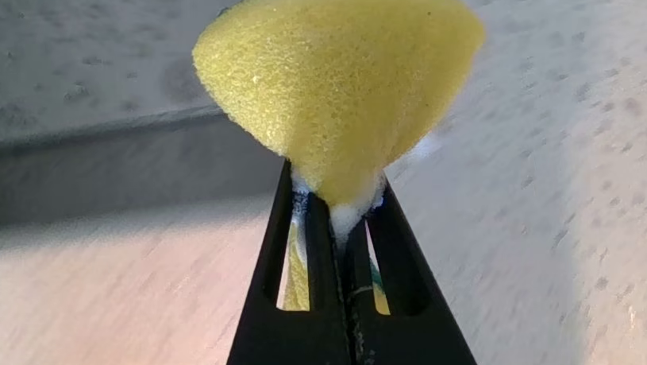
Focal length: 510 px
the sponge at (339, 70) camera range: 9.5 cm
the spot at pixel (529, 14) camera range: 17.1 cm
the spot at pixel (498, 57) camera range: 17.6 cm
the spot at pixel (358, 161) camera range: 10.2 cm
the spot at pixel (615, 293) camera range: 19.9 cm
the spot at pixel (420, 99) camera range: 10.1 cm
